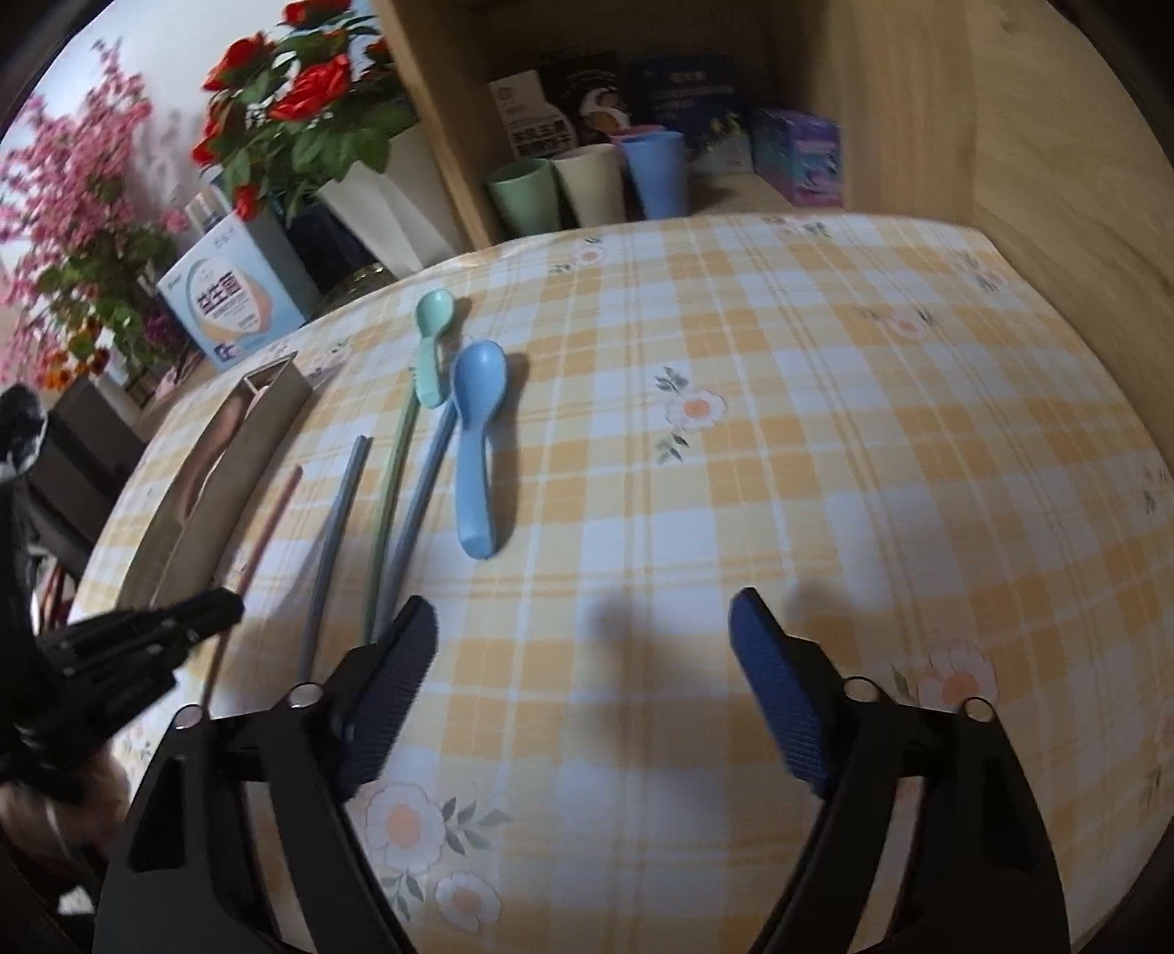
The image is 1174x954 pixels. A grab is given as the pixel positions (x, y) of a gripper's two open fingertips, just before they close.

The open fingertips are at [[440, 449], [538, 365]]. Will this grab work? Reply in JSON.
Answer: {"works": true}

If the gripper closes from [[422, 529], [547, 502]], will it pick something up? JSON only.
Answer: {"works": false, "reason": "off_balance"}

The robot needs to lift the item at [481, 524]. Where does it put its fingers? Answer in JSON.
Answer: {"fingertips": [[448, 447], [518, 428]]}

